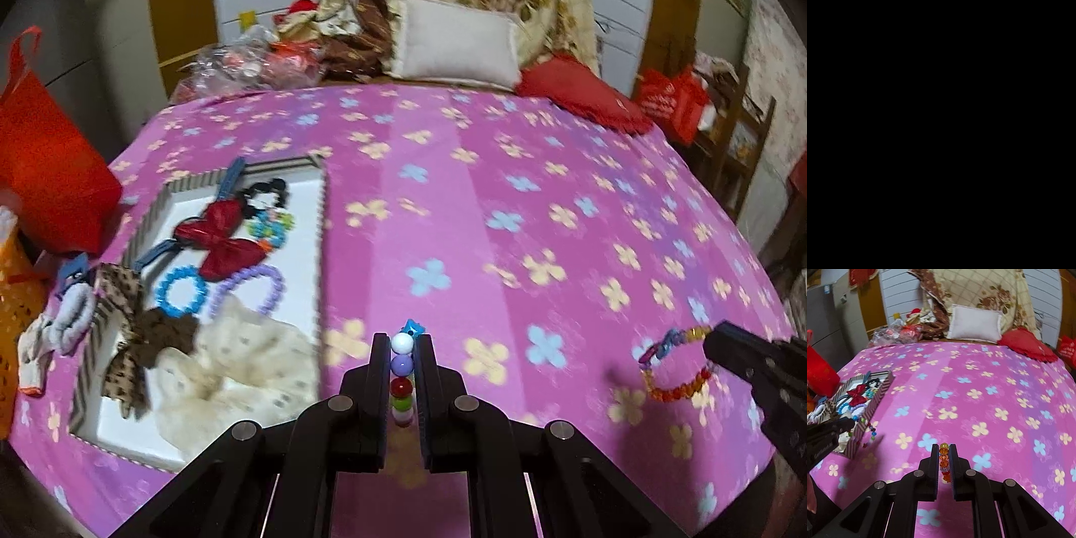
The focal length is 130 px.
Tell me how far it is between the surface at x=922, y=394 and the surface at x=883, y=346. (in cm) Just the number. 71.7
what is distance of the surface at x=883, y=346 to the camera
(in cm) Just the number. 82.1
What's the distance to the surface at x=842, y=384 from the camera position (cm)? Just the number. 50.0
How far away does the surface at x=985, y=448 sit from the point where this was shot (cm)? Just the number. 23.2
I need the actual distance from the surface at x=985, y=448 to the surface at x=937, y=388, not the on-screen one. (in cm) Just the number. 22.5
